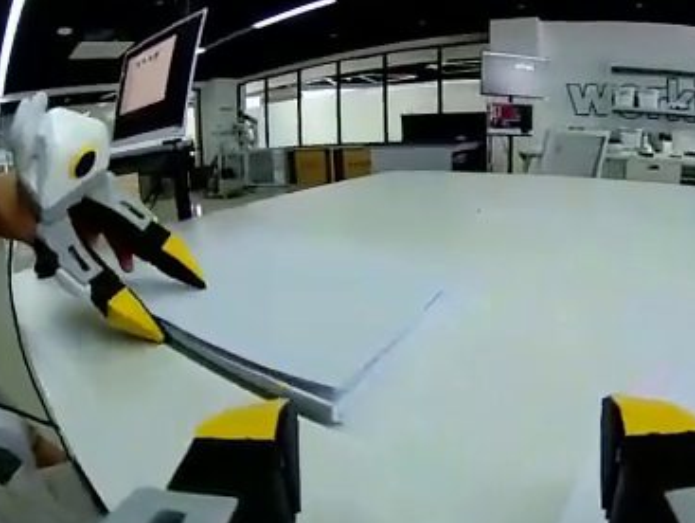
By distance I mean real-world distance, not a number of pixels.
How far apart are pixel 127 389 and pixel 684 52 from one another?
5.73m

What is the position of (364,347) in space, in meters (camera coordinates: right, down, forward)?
(0.008, 0.046, 0.213)

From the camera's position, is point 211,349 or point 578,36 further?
point 578,36

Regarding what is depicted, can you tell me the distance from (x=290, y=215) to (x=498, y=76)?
2775 mm

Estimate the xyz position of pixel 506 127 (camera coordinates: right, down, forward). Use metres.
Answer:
(1.232, -1.066, 2.855)

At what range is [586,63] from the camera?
399.0 centimetres

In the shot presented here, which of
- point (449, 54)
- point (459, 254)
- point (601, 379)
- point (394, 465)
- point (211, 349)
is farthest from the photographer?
point (449, 54)

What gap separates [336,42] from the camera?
5486 mm

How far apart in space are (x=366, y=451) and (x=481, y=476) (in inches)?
1.96

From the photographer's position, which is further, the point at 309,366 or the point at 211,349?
the point at 211,349

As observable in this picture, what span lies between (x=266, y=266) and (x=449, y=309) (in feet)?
0.60

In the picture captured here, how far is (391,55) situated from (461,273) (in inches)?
234.62

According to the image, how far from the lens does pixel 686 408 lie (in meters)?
0.13

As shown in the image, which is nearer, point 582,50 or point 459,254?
point 459,254

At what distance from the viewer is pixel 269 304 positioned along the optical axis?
0.932ft

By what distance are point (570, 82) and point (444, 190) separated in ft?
15.66

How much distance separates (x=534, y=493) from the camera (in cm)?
11.8

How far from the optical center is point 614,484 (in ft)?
0.22

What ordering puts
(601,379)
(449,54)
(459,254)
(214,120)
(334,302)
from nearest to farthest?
1. (601,379)
2. (334,302)
3. (459,254)
4. (449,54)
5. (214,120)

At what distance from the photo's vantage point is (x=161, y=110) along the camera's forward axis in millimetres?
675

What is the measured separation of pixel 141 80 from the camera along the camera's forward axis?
73.3cm

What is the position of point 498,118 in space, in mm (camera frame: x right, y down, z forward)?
(1183, -1156, 2889)

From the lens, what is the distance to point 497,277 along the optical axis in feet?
1.10
